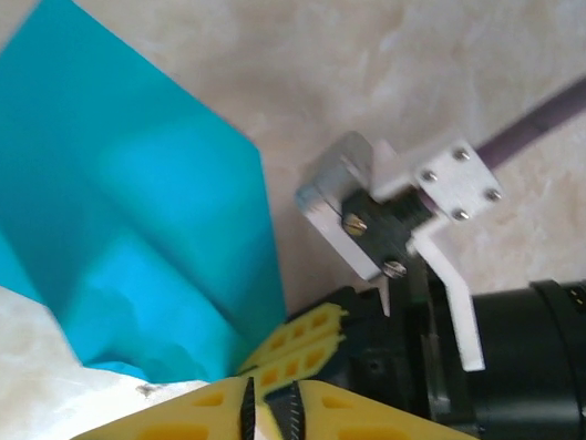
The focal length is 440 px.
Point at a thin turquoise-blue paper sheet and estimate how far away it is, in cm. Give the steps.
Pixel: (86, 187)
Opposite edges: (22, 293), (182, 90)
Apparent span = sqrt((182 - 22)^2 + (293 - 90)^2) = 258 px
Real span ≈ 9.9 cm
Distance from the camera = focal length * real span / apparent span = 440 * 9.9 / 258 = 16.9 cm
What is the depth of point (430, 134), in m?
0.250
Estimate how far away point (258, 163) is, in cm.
19.8
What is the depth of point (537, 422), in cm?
14.2
